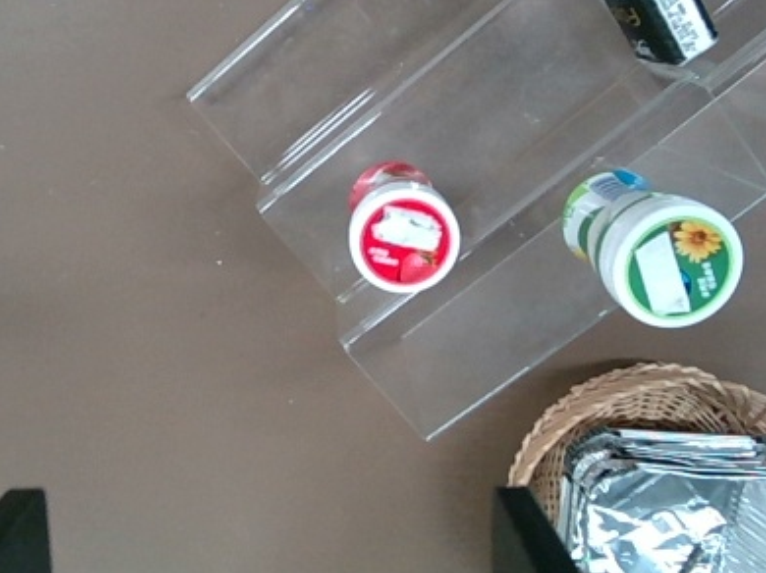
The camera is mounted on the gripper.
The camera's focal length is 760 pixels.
EE vertical move in image to aim at the red gum seen at (x=403, y=230): up
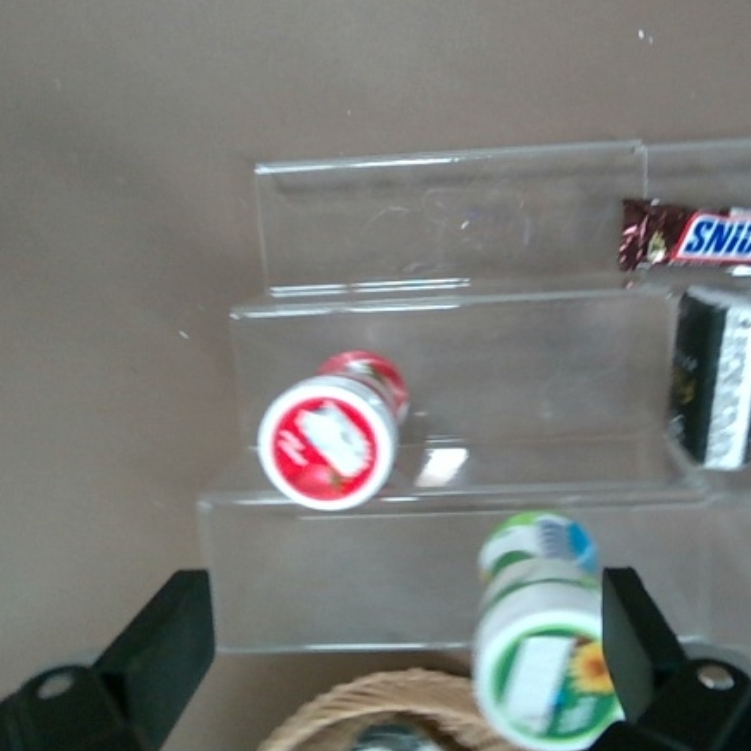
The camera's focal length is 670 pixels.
EE vertical move in image to aim at the green gum seen at (x=544, y=650): down
